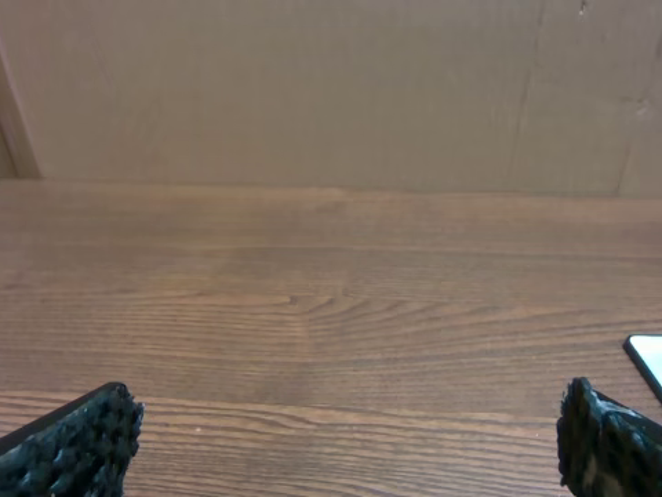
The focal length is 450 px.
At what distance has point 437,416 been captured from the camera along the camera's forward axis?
0.291m

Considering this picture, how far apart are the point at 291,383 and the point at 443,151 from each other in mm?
390

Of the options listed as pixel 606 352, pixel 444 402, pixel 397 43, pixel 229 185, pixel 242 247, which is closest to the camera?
pixel 444 402

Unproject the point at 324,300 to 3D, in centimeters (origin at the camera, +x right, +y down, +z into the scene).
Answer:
(-0.5, 4.6, 40.4)

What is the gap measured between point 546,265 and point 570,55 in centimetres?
26.5

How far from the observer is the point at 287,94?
57.6 cm

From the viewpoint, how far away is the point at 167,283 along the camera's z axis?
0.435m

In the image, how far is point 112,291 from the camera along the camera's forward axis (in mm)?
428

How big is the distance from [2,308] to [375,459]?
1.183ft

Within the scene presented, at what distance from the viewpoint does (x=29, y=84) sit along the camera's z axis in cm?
61.4

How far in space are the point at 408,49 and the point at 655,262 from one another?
36.1 cm

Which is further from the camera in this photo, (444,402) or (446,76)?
(446,76)

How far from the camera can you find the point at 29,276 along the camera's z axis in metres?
0.457

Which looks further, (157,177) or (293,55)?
(157,177)

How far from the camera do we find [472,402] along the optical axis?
30.0cm

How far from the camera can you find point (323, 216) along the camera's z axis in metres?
0.548

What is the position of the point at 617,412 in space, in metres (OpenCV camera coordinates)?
(0.052, 0.029, 0.077)
